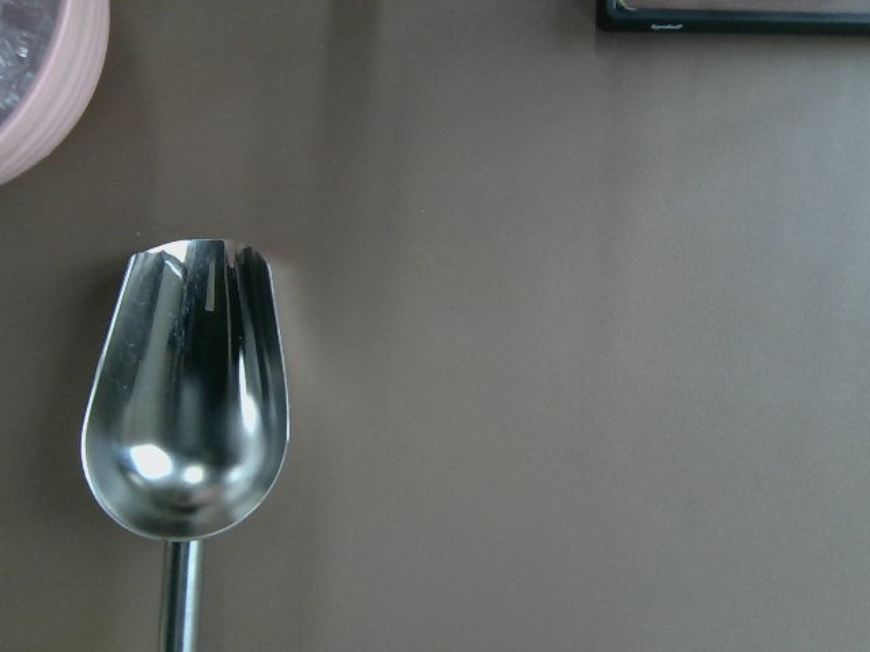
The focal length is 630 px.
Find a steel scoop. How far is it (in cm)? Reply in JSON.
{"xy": [185, 433], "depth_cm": 31.0}
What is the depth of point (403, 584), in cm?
34.2
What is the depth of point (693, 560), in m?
0.344
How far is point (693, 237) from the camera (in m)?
0.335
